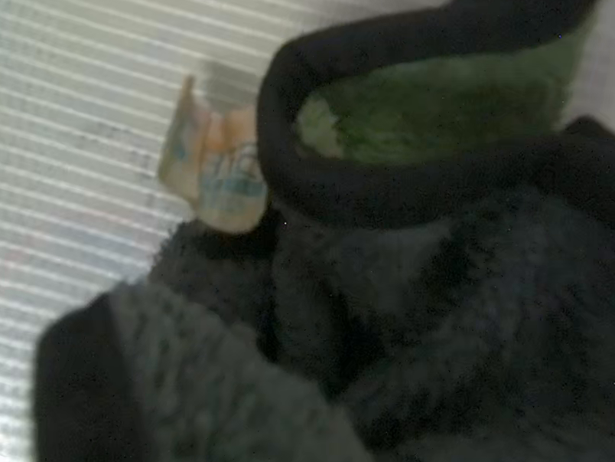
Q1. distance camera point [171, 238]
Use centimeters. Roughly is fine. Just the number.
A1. 10

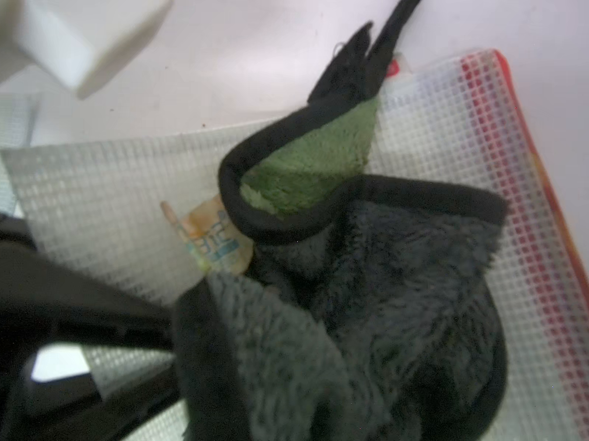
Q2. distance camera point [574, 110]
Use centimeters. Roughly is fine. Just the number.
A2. 9

